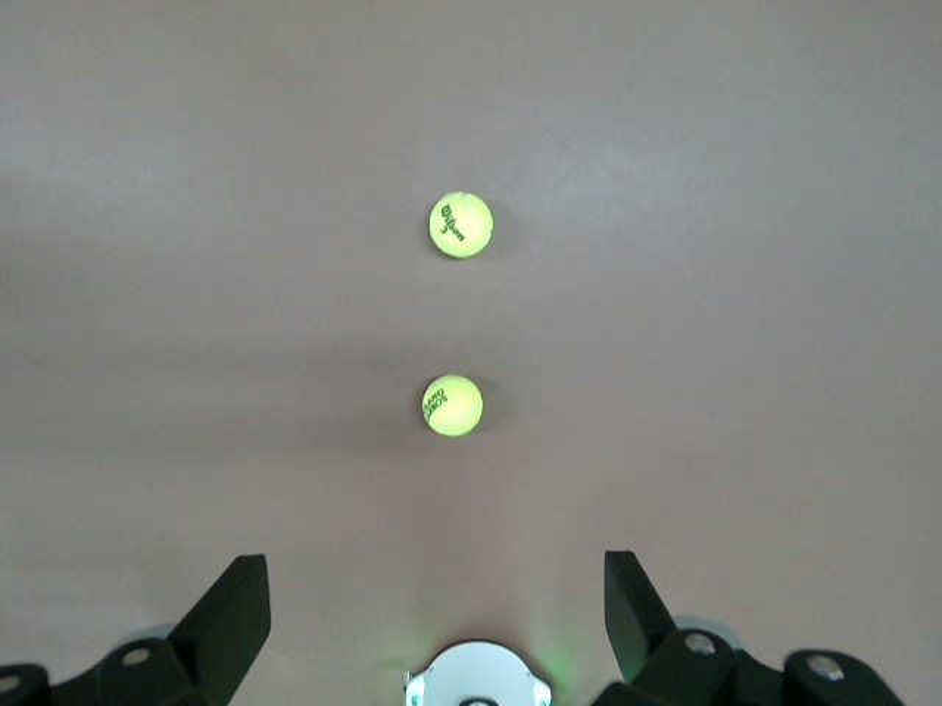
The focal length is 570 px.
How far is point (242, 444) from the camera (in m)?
0.694
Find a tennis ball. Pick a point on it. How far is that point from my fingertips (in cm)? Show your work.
Where the fingertips would meet: at (436, 562), depth ~ 16.4 cm
Tennis ball: at (459, 221), depth ~ 58.2 cm
Ahead = object depth - fingertip depth = 58.2 - 16.4 = 41.8 cm
Right of the fingertips ~ -0.4 cm
Down from the fingertips ~ -19.7 cm
Distance = sqrt(ahead**2 + right**2 + down**2) = sqrt(41.8**2 + (-0.4)**2 + (-19.7)**2) = 46.2 cm
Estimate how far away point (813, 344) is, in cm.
65.7
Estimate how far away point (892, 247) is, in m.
0.635
